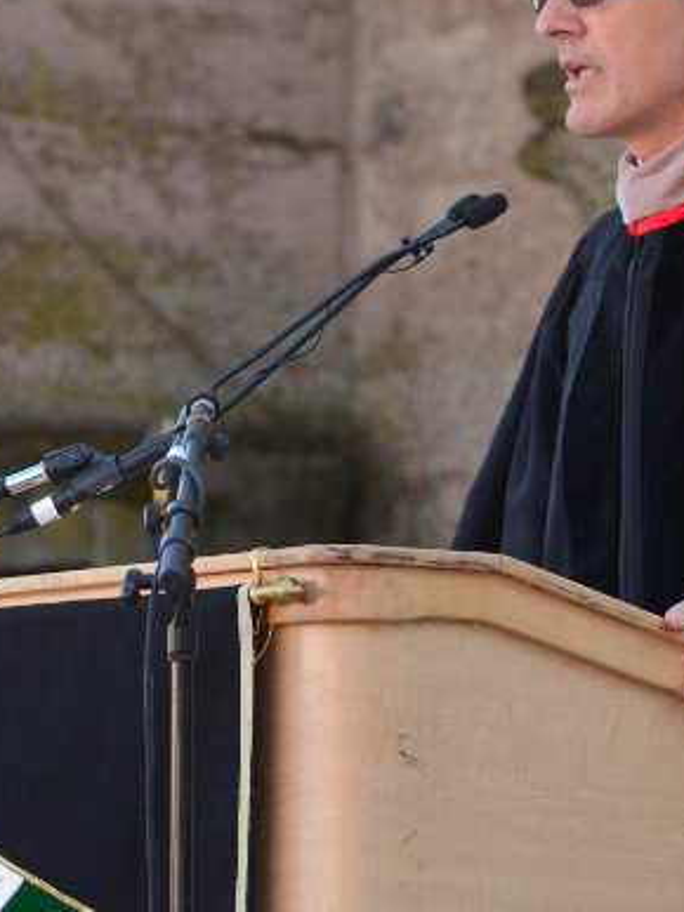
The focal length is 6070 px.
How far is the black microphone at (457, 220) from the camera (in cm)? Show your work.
Edge pixels: (403, 246), (505, 195)
Physical size across the view ≈ 12.7 cm
Size in the image = √((505 − 403)² + (246 − 195)²) = 114 px
Depth = focal length × physical size / size in the image = 6070 × 12.7 / 114 = 676.2 cm
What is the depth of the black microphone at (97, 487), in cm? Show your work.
Edge pixels: (4, 526), (172, 443)
Physical size across the view ≈ 19.7 cm
Size in the image = √((172 − 4)² + (526 − 443)²) = 187 px
Depth = focal length × physical size / size in the image = 6070 × 19.7 / 187 = 639.5 cm
